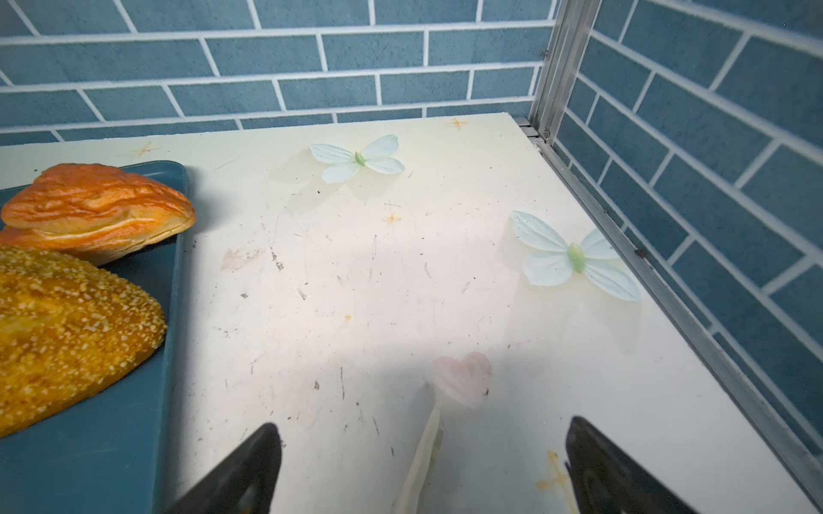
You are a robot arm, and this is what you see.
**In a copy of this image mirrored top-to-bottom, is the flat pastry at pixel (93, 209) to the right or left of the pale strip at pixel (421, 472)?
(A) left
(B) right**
A

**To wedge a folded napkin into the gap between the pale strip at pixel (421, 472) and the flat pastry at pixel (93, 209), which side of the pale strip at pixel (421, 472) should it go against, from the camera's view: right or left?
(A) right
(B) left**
B

